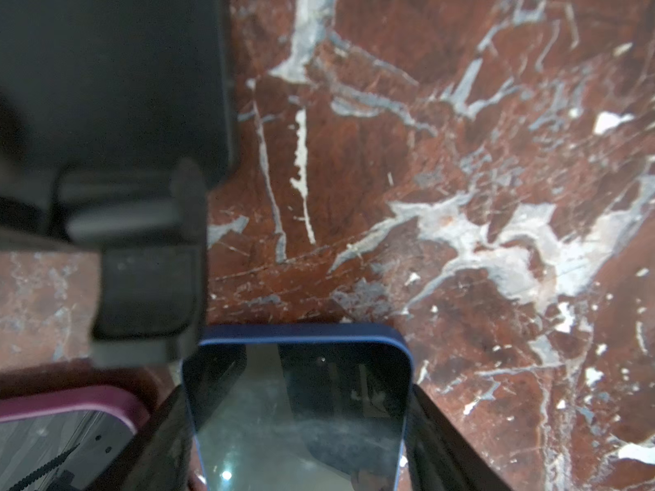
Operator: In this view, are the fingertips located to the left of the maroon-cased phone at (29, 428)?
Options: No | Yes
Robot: No
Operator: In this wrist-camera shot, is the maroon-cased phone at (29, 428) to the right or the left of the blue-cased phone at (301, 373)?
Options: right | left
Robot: left
